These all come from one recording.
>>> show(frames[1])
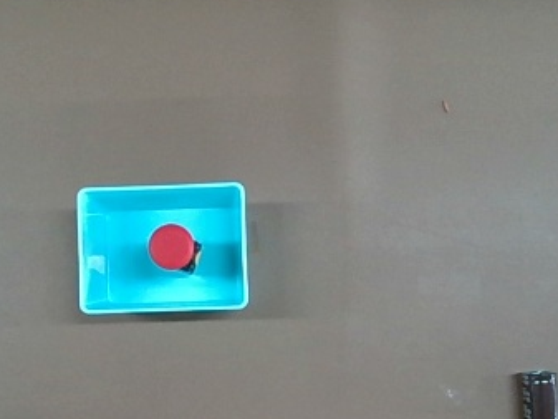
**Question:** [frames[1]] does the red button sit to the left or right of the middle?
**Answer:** left

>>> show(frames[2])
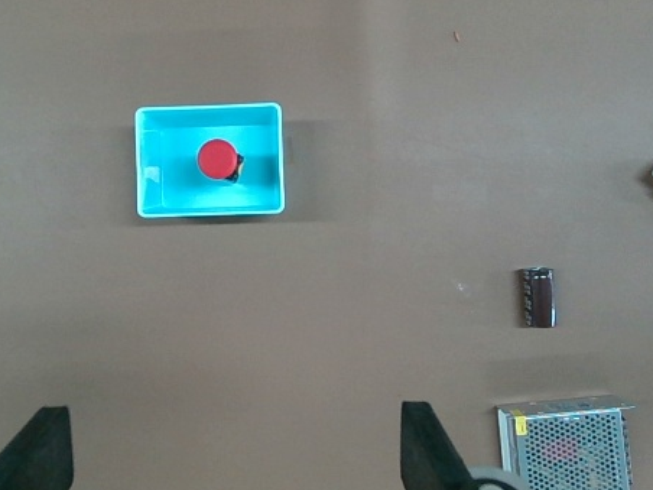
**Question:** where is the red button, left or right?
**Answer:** left

